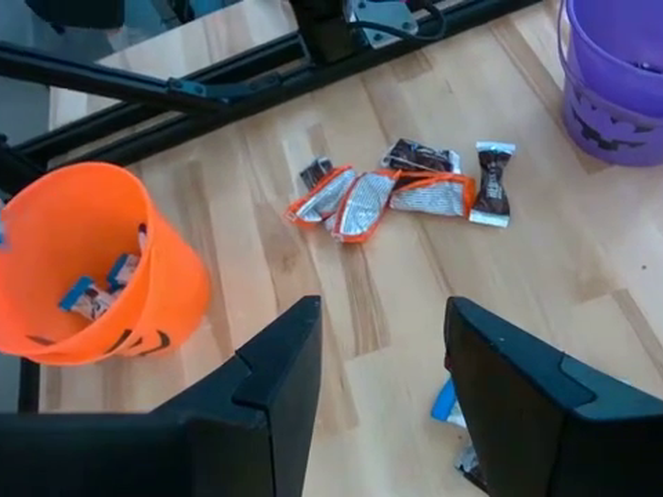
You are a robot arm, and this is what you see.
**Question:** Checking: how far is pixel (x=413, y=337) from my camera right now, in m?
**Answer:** Depth: 0.347 m.

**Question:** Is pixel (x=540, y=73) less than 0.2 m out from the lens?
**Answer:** no

